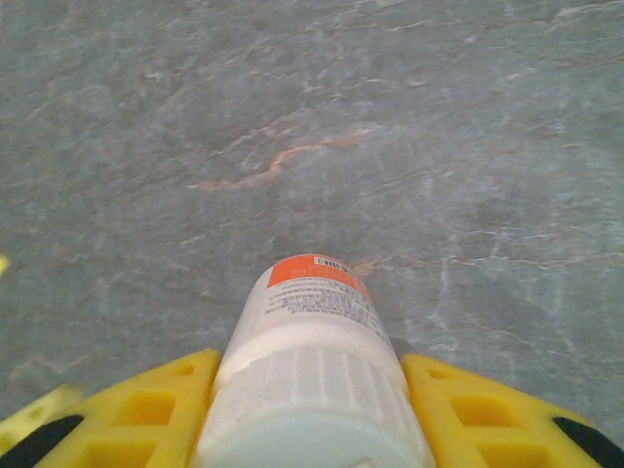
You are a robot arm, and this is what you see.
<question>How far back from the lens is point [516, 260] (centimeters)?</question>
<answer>24.8 centimeters</answer>
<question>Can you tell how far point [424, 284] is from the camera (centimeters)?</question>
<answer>27.4 centimeters</answer>
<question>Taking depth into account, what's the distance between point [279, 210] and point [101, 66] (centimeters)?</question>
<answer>27.1 centimeters</answer>
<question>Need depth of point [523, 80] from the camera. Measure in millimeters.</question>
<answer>241 millimeters</answer>
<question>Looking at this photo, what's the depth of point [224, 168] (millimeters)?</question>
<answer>345 millimeters</answer>
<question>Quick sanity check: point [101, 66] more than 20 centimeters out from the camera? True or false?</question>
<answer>true</answer>
